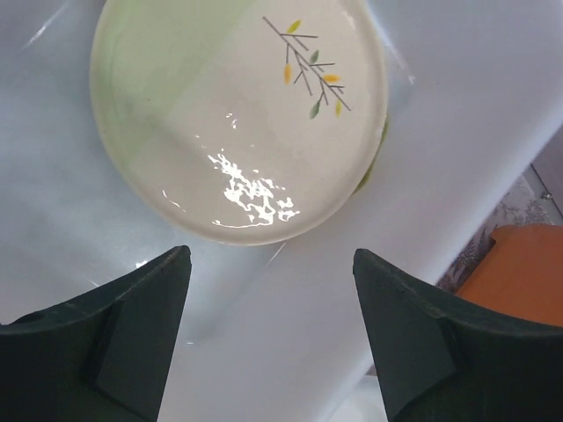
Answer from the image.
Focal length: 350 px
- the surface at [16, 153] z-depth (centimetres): 22.9
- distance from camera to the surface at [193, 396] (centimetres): 25.5
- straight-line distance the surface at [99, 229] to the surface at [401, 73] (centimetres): 29.6
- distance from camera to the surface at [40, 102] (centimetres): 22.9
